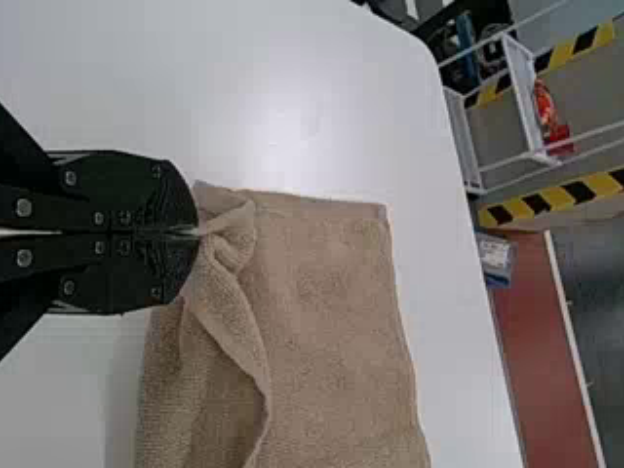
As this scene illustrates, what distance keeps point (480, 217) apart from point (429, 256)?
6.132ft

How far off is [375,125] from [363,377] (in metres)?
0.25

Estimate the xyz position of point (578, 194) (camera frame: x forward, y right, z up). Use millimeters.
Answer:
(1785, 1179, 177)

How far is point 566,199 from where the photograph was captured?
1831 mm

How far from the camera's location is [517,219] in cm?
204.2

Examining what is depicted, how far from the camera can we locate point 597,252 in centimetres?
330.5

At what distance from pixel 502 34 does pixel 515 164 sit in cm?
60.1

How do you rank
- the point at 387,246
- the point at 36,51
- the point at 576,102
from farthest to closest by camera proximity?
1. the point at 576,102
2. the point at 387,246
3. the point at 36,51

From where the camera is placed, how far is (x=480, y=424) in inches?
16.69

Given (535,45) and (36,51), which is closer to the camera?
(36,51)

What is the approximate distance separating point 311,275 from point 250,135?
11.8 cm

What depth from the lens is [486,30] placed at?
217.6cm

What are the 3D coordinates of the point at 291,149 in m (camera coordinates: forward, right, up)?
(0.350, -0.016, 0.070)

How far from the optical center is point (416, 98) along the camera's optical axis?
0.49 meters

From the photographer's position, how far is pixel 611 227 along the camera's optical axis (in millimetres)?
3747

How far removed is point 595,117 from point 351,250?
187.4cm

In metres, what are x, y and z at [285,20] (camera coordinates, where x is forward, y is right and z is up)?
(0.383, -0.023, 0.194)

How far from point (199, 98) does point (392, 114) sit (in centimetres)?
22.7

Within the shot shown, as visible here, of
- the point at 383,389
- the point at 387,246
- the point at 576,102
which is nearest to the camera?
the point at 383,389

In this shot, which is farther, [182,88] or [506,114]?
[506,114]

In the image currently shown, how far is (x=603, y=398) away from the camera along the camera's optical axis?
2.68 meters

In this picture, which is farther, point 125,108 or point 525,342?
point 525,342

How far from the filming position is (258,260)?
0.30 meters
